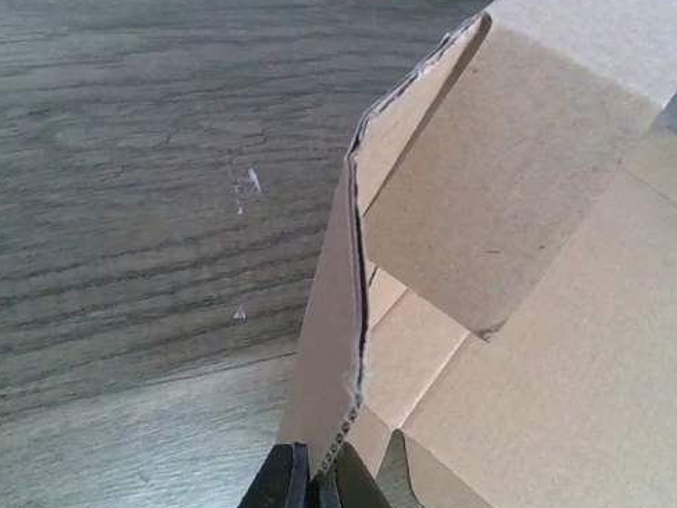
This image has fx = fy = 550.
<question>What's the camera's distance to pixel (552, 318)? In cm, please.</question>
<answer>24.4 cm.</answer>
<question>Taking pixel (648, 426) as the closer one, how much farther is pixel (310, 49)? In cm, please.</question>
<answer>4.6 cm.</answer>
<question>Distance from camera: which is greater, pixel (659, 279) or pixel (107, 74)?</question>
<answer>Pixel (659, 279).</answer>
<question>From the camera's point of view, is pixel (336, 140) or pixel (581, 2) farther away?</question>
<answer>Pixel (336, 140).</answer>
<question>Estimate, in the real 3D scene, the distance from pixel (336, 140) to pixel (310, 49). In cm, please.</question>
<answer>5.1 cm.</answer>
